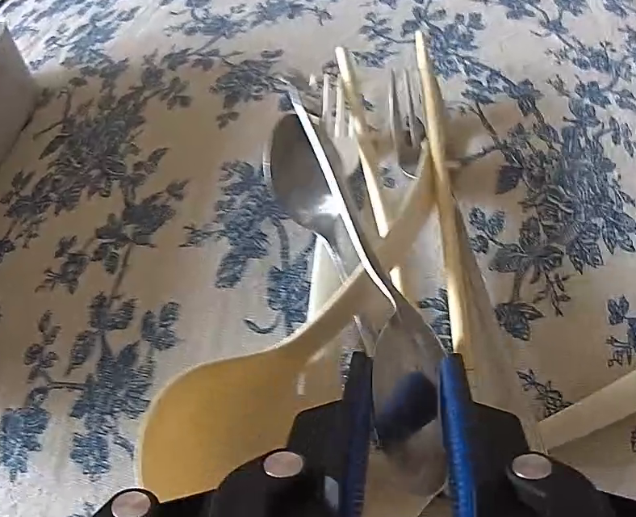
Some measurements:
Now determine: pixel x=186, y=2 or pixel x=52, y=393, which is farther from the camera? pixel x=186, y=2
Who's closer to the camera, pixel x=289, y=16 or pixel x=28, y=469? pixel x=28, y=469
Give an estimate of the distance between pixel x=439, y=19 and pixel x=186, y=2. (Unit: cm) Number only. 16.8
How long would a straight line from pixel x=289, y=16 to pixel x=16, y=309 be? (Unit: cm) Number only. 21.7
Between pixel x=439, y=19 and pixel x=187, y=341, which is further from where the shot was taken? pixel x=439, y=19
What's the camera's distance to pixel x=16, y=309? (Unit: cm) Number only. 18.8
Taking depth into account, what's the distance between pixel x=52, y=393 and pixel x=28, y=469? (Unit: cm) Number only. 3.2
